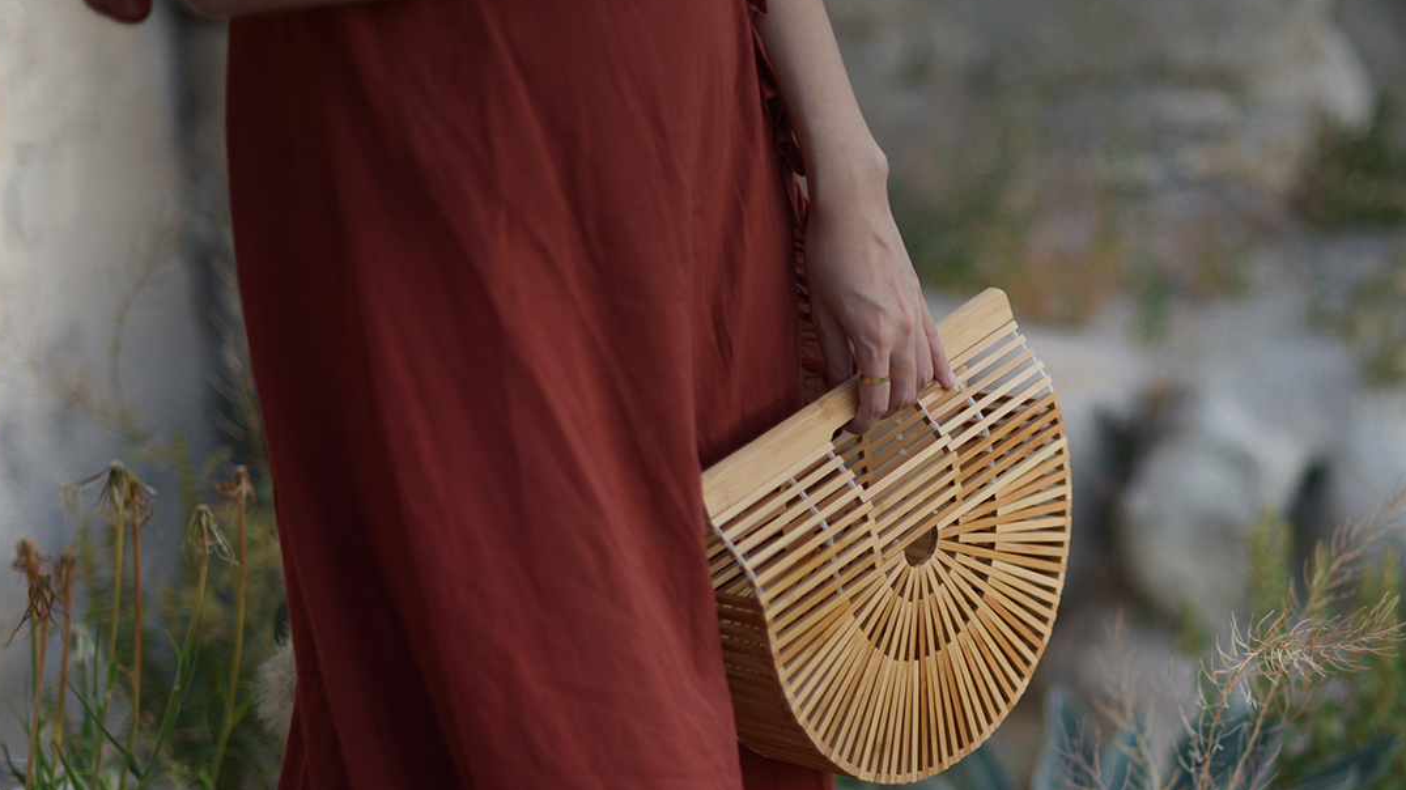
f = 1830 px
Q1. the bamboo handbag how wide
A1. Best guess: 0.282 metres.

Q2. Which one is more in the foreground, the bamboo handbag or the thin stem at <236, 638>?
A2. The bamboo handbag, it seems.

